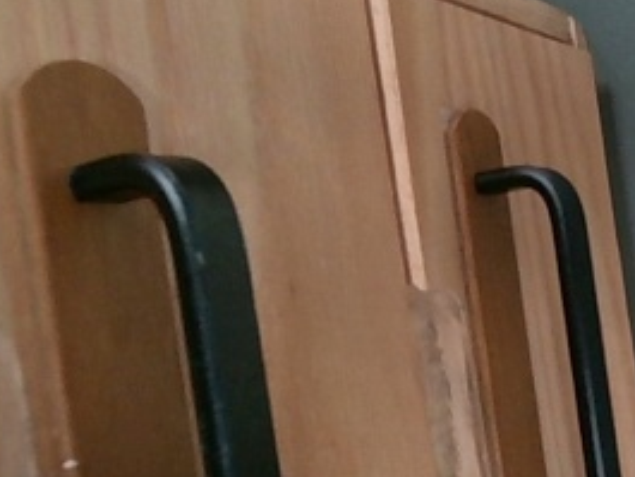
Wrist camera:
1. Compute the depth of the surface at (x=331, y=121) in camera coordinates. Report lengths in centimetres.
Approximately 24.5cm.
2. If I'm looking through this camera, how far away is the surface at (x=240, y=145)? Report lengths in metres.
Approximately 0.216m.
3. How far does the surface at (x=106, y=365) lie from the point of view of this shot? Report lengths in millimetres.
Approximately 174mm.
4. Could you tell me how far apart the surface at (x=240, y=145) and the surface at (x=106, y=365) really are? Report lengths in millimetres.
Approximately 65mm.
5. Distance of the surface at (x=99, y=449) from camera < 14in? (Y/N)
Y.
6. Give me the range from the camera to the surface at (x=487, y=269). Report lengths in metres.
Approximately 0.287m.
